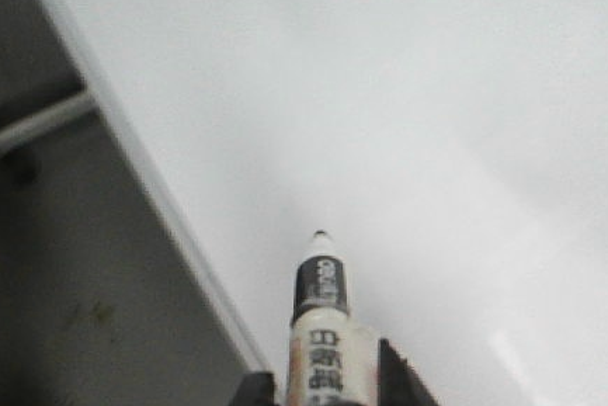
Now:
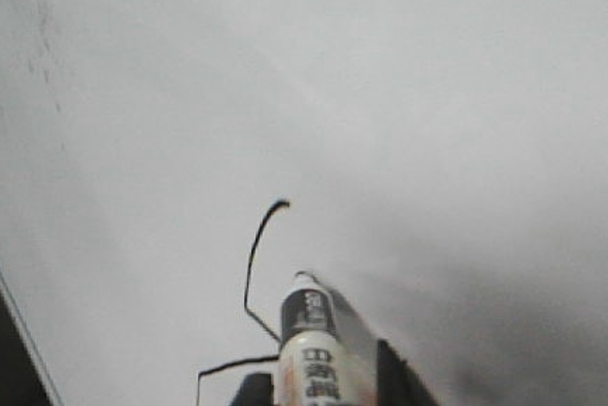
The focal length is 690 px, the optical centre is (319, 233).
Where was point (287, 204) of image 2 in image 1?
out of view
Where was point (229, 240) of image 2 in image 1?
out of view
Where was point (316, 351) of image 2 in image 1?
moved
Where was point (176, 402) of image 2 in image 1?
[265, 31]
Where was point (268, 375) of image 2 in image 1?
on the gripper
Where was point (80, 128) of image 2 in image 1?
out of view
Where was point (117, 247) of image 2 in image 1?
out of view
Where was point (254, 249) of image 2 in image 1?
out of view
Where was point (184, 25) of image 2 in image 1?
out of view
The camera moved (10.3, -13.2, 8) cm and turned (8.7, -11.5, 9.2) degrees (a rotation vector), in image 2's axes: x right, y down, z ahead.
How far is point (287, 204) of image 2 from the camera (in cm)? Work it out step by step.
In image 1: out of view, so can't triangulate
Depth ≈ 21.4 cm
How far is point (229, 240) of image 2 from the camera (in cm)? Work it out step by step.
In image 1: out of view, so can't triangulate
Depth ≈ 24.8 cm
